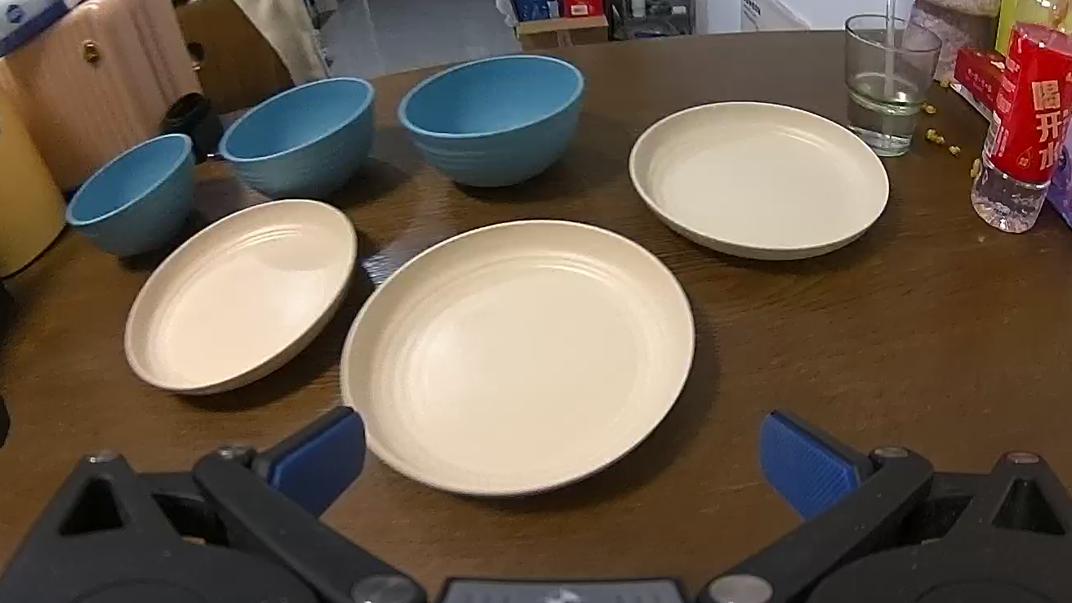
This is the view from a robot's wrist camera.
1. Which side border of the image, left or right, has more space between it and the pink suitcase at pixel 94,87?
right
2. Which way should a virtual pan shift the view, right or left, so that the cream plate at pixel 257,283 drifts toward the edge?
right
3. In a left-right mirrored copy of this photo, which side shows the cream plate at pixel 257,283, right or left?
right
